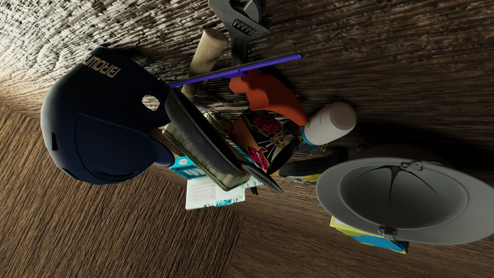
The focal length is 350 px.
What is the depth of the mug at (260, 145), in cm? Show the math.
Edge pixels: (237, 117), (288, 159)
Actual size across the view ≈ 12.0 cm
Size in pixels = √((288 - 237)² + (159 - 117)²) = 66 px
Depth = focal length · actual size / size in pixels = 350 · 12.0 / 66 = 63.6 cm
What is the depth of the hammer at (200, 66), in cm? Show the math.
Edge pixels: (217, 29), (199, 110)
Actual size across the view ≈ 13.4 cm
Size in pixels = √((217 - 199)² + (110 - 29)²) = 83 px
Depth = focal length · actual size / size in pixels = 350 · 13.4 / 83 = 56.5 cm
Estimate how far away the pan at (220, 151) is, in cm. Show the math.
Edge pixels: (170, 89), (283, 195)
Actual size across the view ≈ 28.6 cm
Size in pixels = √((283 - 170)² + (195 - 89)²) = 155 px
Depth = focal length · actual size / size in pixels = 350 · 28.6 / 155 = 64.6 cm
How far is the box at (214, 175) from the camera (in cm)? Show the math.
Edge pixels: (162, 131), (244, 183)
Actual size across the view ≈ 21.6 cm
Size in pixels = √((244 - 162)² + (183 - 131)²) = 97 px
Depth = focal length · actual size / size in pixels = 350 · 21.6 / 97 = 77.9 cm
